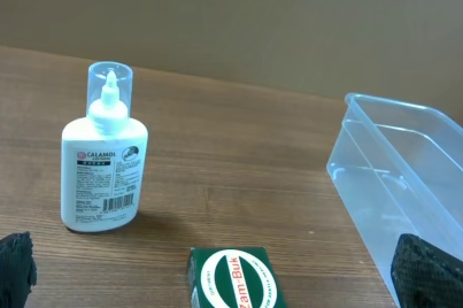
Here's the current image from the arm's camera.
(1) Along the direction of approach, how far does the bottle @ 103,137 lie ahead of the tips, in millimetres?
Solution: 159 mm ahead.
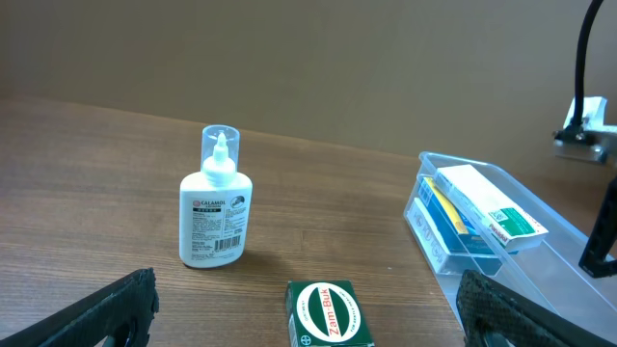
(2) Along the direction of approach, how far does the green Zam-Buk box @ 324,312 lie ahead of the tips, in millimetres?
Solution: 114 mm ahead.
